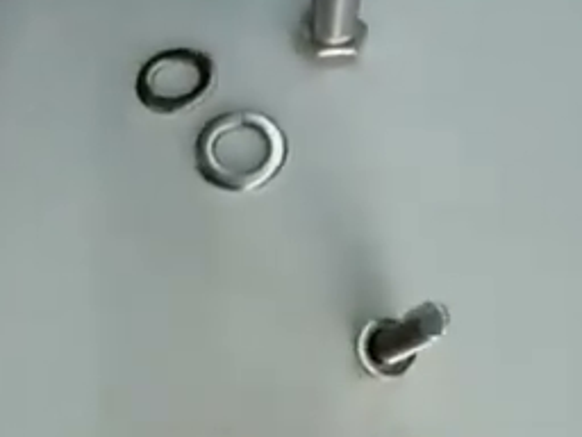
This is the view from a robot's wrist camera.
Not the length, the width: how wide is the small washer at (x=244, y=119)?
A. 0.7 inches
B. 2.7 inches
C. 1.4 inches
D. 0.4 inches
C.

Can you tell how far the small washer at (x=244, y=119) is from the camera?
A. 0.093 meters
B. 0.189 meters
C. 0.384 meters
B.

